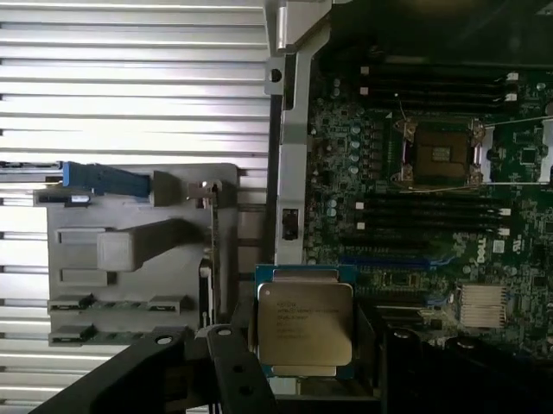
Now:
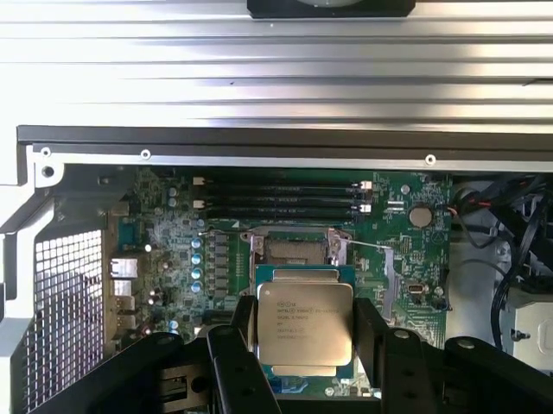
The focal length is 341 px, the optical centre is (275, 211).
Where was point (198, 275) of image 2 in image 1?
[357, 158]
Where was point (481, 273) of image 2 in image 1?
out of view
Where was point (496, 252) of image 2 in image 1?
out of view
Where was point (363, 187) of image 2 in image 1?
[509, 78]
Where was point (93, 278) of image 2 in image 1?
hidden
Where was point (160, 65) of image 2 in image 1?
out of view
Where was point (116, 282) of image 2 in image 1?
hidden
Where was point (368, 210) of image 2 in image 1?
[514, 98]
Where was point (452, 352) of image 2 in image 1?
on the gripper
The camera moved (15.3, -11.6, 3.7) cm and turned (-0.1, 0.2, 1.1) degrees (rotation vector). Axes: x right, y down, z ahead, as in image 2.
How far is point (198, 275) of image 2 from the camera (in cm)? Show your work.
Same point in image 1: (357, 158)
Lens distortion: small
With the camera's turn undone = (357, 158) rotated by (0.1, -0.2, -1.1) degrees = (355, 156)
Shift in x = 355 - 198 = 157 px
Pixels from centre = 355 - 275 = 80 px
Depth = (focal length * move right - pixels from centre * move ahead) / shift = (341 * 15.3 - 80 * 3.7) / 157 = (5217.3 - 296) / 157 = 4921.3 / 157 = 31.3 cm
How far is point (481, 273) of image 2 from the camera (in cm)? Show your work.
Same point in image 1: out of view, so can't triangulate
Depth: about 32.4 cm
